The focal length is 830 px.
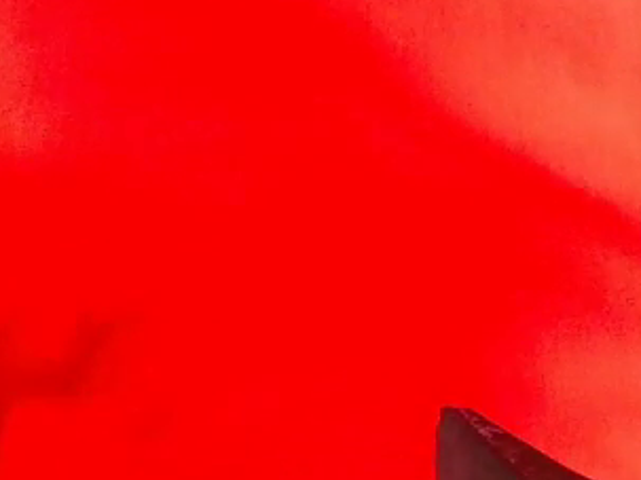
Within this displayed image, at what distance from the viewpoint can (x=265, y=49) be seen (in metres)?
0.14

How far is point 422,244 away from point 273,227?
26 mm

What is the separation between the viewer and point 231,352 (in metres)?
0.15

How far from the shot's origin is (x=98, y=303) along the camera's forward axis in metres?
0.15

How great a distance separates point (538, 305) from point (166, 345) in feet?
0.23

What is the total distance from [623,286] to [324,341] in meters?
0.06

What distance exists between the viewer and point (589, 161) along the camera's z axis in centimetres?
14.9

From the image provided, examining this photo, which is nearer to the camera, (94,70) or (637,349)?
(94,70)

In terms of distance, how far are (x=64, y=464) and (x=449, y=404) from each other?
0.08 metres

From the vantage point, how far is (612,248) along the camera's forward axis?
154 mm

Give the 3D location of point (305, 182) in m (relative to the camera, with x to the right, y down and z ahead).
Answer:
(-0.003, -0.009, 0.145)

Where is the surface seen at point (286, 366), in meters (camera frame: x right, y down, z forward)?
(-0.006, 0.024, 0.155)

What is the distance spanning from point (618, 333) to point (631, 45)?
51 millimetres

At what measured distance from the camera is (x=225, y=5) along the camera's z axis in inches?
5.29

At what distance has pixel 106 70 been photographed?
0.444ft

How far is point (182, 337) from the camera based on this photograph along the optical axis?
0.497ft

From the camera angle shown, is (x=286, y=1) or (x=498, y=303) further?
(x=498, y=303)

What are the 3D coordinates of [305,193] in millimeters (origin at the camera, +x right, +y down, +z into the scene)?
(-3, -8, 145)

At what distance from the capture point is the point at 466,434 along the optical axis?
0.13m

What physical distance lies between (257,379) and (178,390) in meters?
0.01
